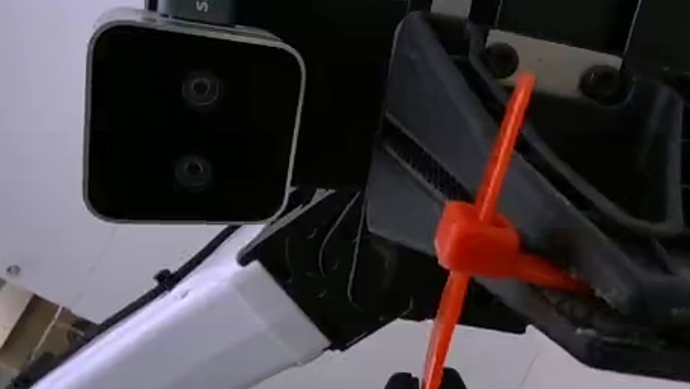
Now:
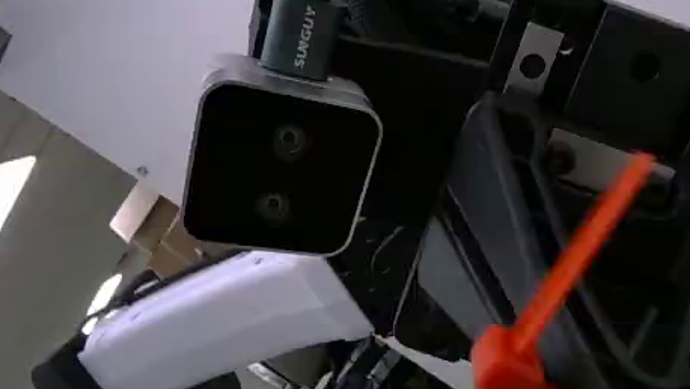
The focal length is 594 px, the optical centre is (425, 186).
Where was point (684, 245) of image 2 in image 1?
moved
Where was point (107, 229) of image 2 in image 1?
out of view
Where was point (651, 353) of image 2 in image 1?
on the gripper
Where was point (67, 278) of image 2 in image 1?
out of view
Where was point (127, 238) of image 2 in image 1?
out of view
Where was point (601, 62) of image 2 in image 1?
moved
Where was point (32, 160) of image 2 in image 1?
out of view
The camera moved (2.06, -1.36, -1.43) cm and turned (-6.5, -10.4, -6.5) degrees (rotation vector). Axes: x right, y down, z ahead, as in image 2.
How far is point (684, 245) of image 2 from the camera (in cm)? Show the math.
Same point in image 1: it moved, so can't triangulate
Depth by eye ≈ 12.1 cm
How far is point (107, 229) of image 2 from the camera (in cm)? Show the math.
Same point in image 1: out of view, so can't triangulate
Depth by eye ≈ 372.0 cm
